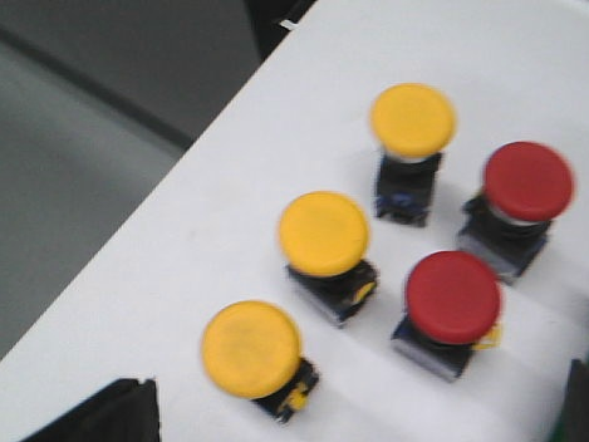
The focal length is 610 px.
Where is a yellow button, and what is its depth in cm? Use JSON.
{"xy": [250, 344], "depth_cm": 23.2}
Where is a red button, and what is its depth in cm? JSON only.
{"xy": [451, 288], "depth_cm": 23.7}
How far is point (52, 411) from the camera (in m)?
0.30
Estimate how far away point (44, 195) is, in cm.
123.0
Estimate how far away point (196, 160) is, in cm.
34.8
